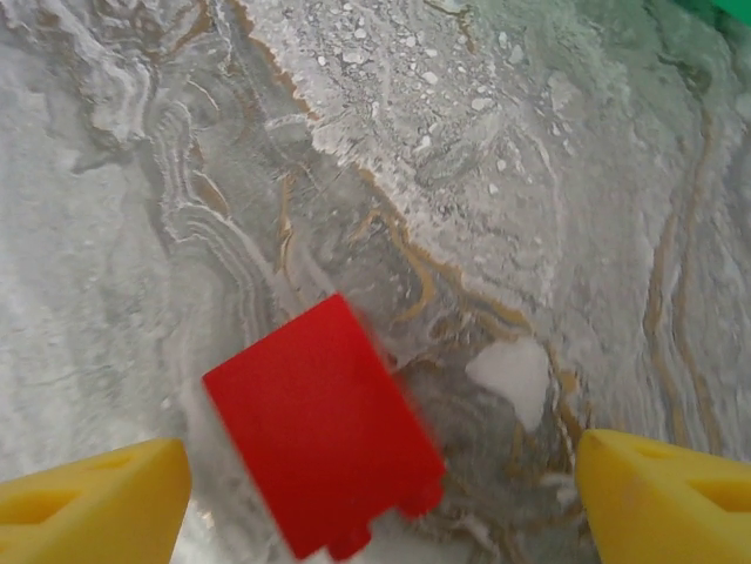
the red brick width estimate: 3.2 cm
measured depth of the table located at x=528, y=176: 11.9 cm
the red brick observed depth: 8.4 cm
